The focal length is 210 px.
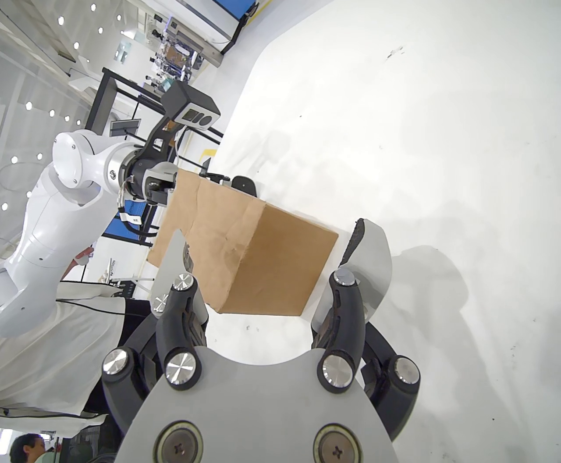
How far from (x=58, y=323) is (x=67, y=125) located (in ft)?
18.733

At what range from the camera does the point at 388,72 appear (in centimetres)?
17.8

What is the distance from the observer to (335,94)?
22.6 centimetres

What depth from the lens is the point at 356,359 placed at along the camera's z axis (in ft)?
0.191

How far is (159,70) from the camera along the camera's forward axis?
12.783 feet

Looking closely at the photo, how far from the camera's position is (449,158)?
0.408 feet

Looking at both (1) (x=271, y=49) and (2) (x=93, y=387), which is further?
(2) (x=93, y=387)

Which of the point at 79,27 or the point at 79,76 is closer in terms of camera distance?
the point at 79,27

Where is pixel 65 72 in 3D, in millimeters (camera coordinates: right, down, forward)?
(-4015, -3007, 3837)

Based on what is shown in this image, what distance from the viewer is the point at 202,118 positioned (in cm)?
25.5

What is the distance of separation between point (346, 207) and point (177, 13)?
4343 mm

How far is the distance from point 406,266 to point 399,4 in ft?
0.826

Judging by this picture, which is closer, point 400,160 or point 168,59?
point 400,160

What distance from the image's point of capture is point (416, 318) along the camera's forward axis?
4.61 inches

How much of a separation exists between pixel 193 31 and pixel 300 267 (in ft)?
14.774

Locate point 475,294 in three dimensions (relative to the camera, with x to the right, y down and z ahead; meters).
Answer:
(0.106, 0.036, 0.099)

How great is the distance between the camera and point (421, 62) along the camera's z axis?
0.506ft

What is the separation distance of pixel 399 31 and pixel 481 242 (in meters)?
0.202

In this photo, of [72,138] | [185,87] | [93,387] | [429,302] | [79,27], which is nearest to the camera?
[429,302]

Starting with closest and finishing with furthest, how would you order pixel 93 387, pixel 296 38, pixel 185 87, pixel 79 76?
pixel 185 87
pixel 296 38
pixel 93 387
pixel 79 76

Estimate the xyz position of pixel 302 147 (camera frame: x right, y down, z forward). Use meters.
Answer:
(0.038, -0.091, 0.250)

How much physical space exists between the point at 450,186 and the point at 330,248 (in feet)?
0.302

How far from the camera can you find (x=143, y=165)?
0.255 metres
